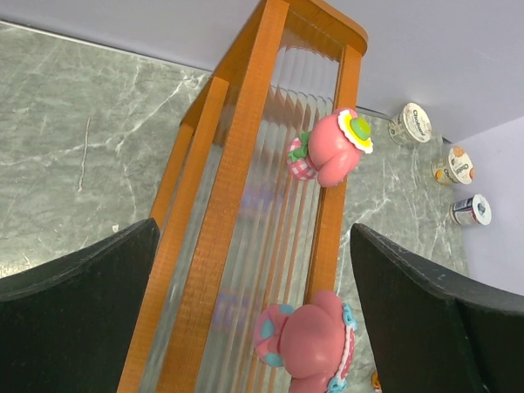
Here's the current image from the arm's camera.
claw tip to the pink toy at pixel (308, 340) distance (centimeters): 7.0
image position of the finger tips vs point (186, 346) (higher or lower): higher
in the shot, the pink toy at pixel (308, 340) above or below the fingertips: below
